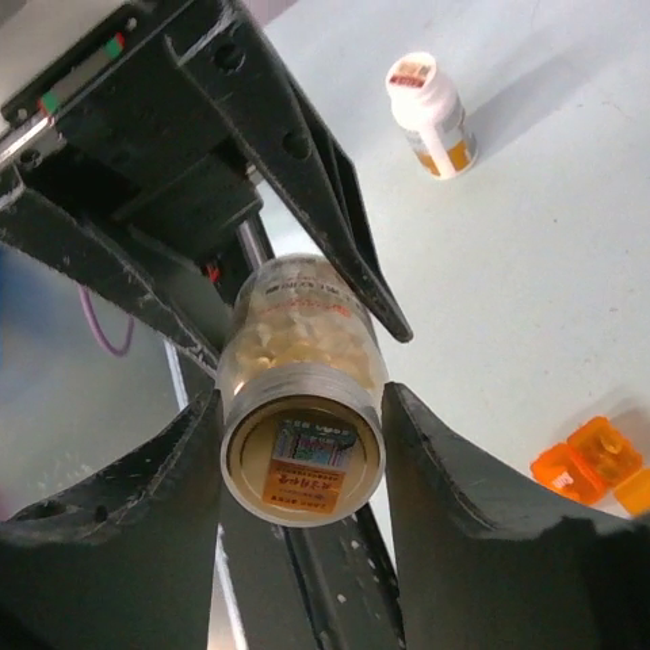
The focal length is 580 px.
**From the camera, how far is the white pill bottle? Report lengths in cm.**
About 43.2 centimeters.

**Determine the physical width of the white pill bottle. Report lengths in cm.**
About 4.5 centimeters.

